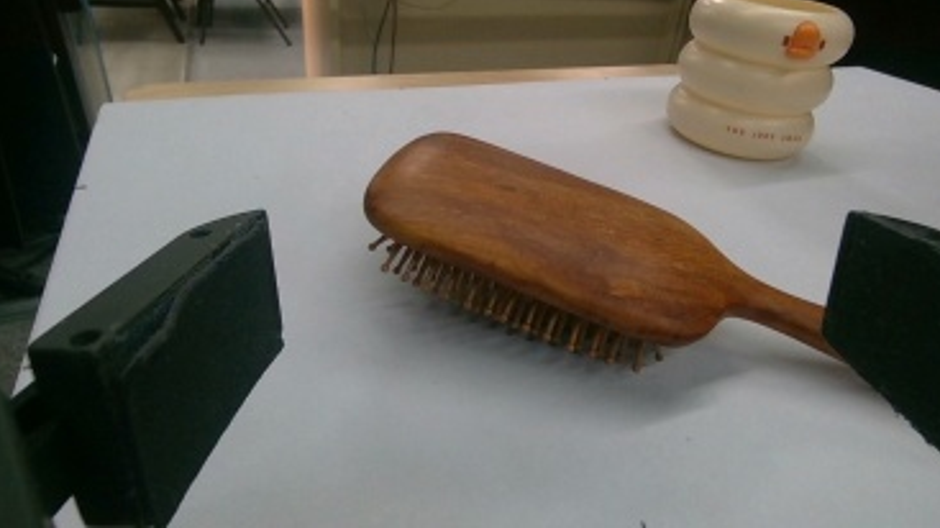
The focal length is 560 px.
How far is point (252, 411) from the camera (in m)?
0.17
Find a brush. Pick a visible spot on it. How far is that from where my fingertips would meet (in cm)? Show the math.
Where the fingertips would meet: at (541, 230), depth: about 11.2 cm
Brush: at (551, 242), depth: about 18.5 cm
Ahead = object depth - fingertip depth = 18.5 - 11.2 = 7.3 cm
Right of the fingertips: about 1.0 cm
Down from the fingertips: about 0.5 cm
Total distance = sqrt(ahead^2 + right^2 + down^2) = sqrt(7.3^2 + 1.0^2 + 0.5^2) = 7.4 cm
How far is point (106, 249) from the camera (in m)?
0.23
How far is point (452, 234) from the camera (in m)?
0.18
